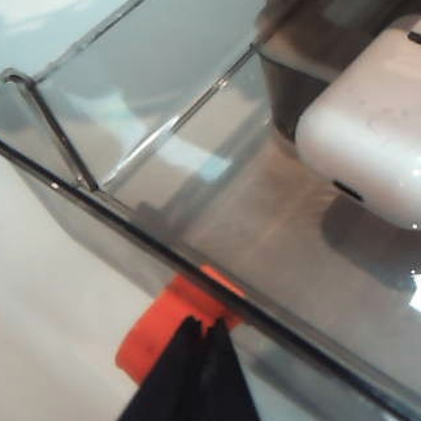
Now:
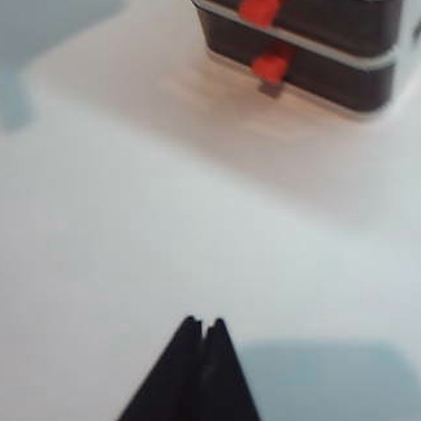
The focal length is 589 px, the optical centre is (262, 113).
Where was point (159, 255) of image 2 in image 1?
out of view
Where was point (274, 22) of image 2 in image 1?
hidden
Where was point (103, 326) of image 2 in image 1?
out of view
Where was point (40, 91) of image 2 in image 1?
[12, 197]
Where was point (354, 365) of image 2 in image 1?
out of view
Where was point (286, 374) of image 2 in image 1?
out of view
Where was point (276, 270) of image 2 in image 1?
out of view
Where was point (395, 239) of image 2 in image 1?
out of view
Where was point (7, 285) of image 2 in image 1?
out of view
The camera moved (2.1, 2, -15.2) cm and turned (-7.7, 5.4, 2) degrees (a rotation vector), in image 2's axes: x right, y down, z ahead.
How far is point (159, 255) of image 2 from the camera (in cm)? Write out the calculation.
Same point in image 1: out of view, so can't triangulate
Estimated depth: about 30.8 cm
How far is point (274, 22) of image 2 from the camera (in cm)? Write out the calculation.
Same point in image 1: hidden, so can't triangulate
Estimated depth: about 31.9 cm
